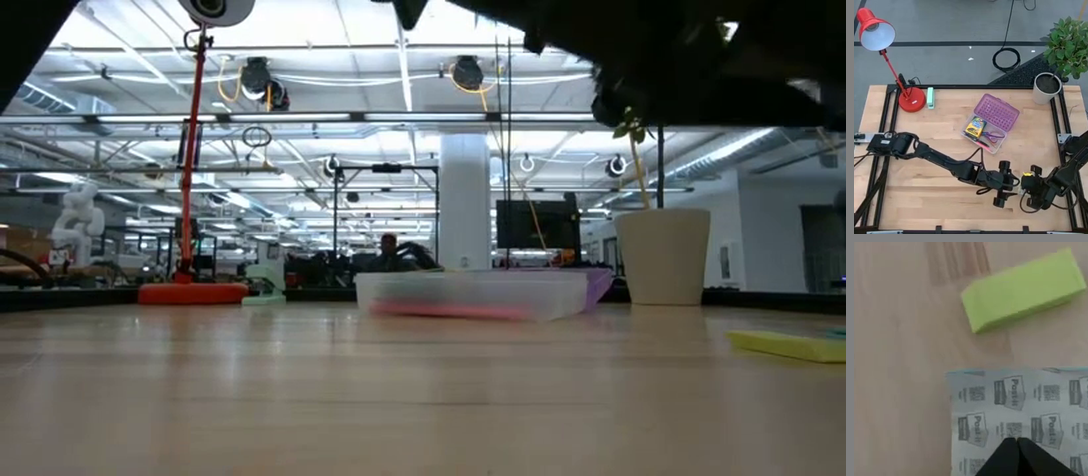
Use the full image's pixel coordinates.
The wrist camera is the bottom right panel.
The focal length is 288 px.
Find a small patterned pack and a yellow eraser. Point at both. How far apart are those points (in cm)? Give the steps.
Small patterned pack: pixel (1075, 430), depth: about 11.4 cm
Yellow eraser: pixel (1023, 290), depth: about 12.0 cm
Gap across the image: about 6.1 cm
Depth gap = 12.0 - 11.4 = 0.6 cm
Distance = sqrt(gap across the image^2 + depth gap^2) = sqrt(6.1^2 + 0.6^2) = 6.1 cm
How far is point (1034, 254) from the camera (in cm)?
12.6
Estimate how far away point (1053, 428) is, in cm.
11.5
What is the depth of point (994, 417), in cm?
11.8
